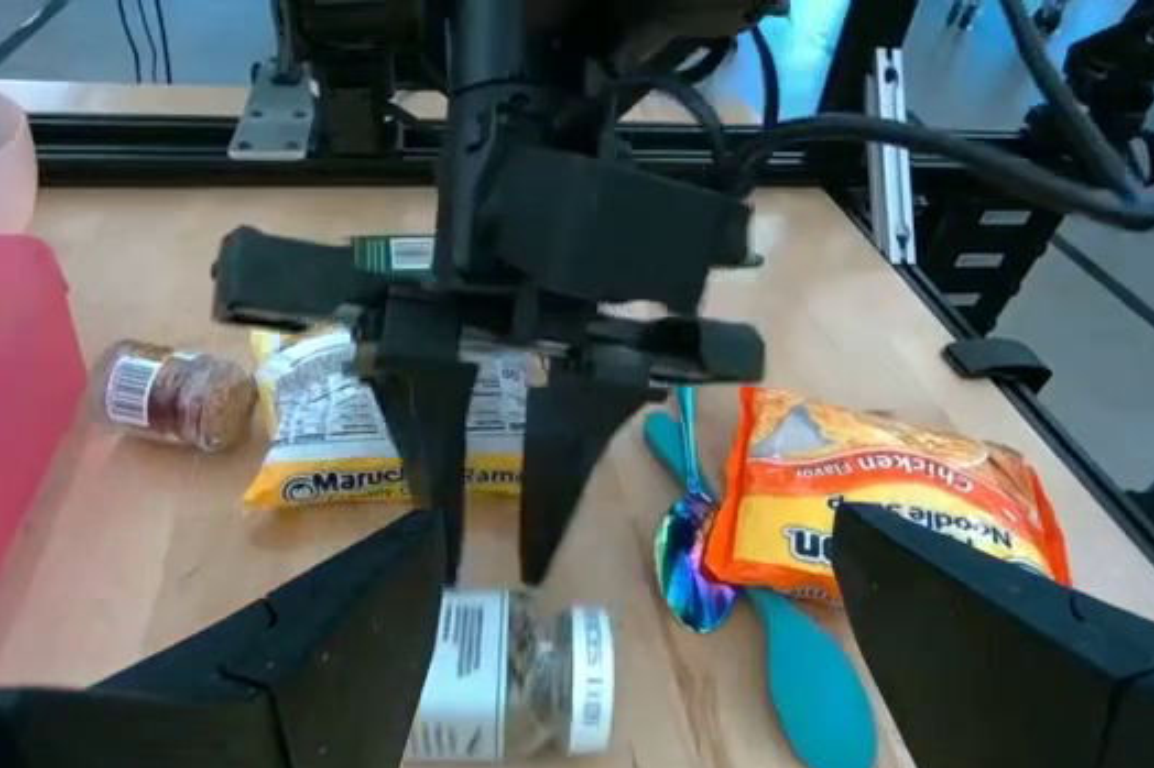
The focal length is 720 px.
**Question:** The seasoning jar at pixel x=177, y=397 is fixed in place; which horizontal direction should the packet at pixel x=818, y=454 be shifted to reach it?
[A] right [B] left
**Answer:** B

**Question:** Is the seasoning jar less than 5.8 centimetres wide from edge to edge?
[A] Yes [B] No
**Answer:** A

